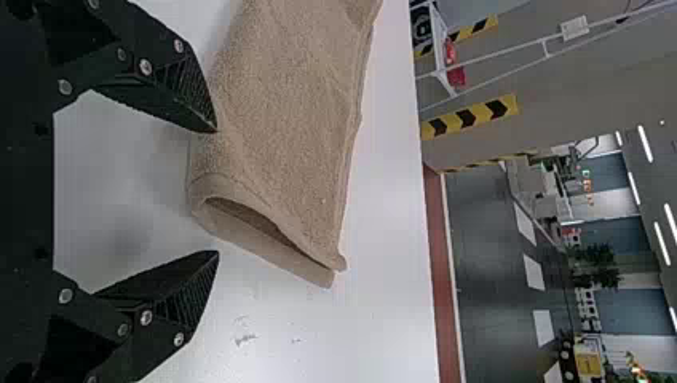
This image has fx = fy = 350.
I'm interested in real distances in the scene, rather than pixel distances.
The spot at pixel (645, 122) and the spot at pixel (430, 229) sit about 1.57 m from each other.
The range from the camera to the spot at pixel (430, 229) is 2.74 m.
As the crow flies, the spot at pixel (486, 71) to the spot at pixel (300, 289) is 2.31 m.
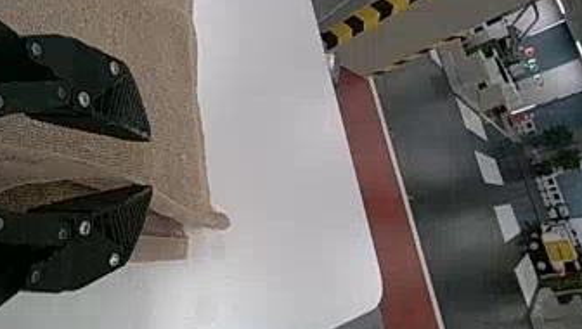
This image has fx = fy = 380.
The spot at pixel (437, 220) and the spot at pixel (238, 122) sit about 3.47 m from each other.
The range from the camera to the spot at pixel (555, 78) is 12.21 m.
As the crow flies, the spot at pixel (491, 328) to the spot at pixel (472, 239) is 0.92 m.
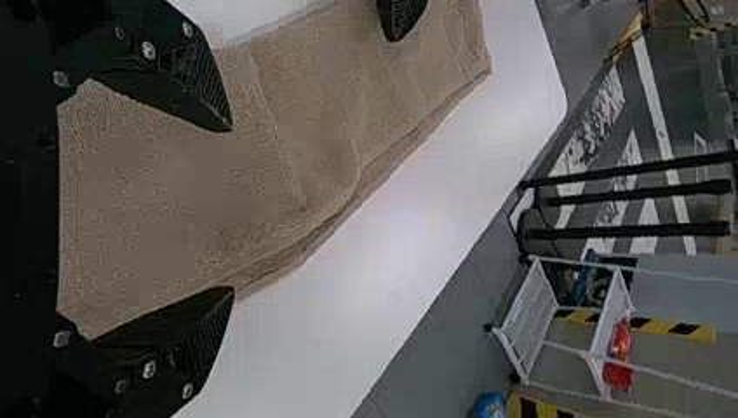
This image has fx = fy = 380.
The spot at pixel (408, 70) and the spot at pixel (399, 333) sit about 0.30 m from each other.
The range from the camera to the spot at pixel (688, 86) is 4.04 m.
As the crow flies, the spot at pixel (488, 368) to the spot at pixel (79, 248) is 1.97 m.
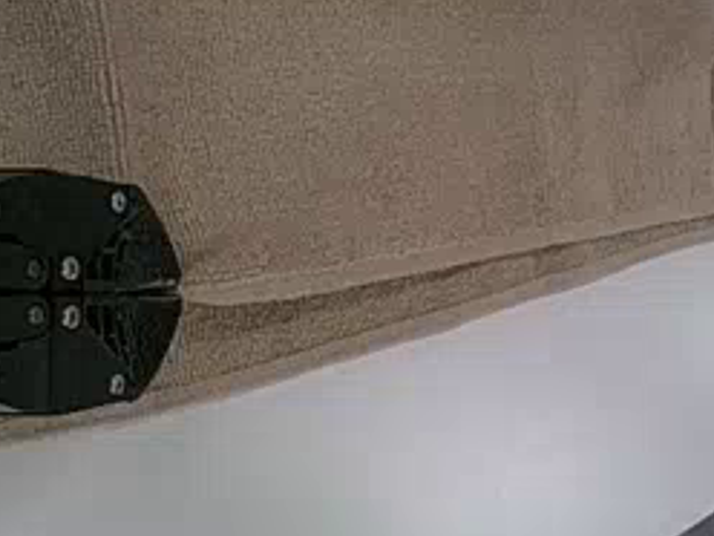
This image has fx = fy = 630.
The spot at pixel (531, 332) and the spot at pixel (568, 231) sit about 0.06 m from each other.
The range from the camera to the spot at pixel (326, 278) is 0.26 m.
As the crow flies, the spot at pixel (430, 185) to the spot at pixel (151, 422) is 0.15 m.
